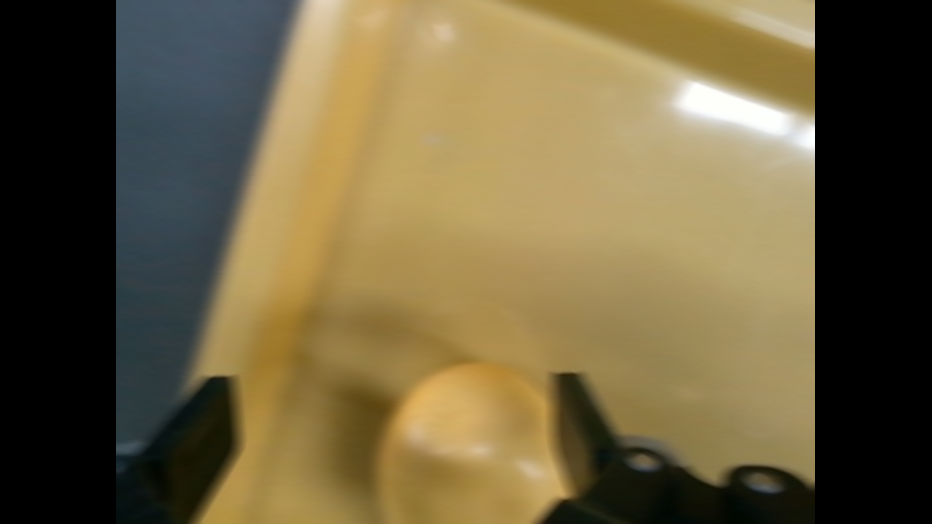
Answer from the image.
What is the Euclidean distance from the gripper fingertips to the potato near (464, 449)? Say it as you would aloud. four centimetres
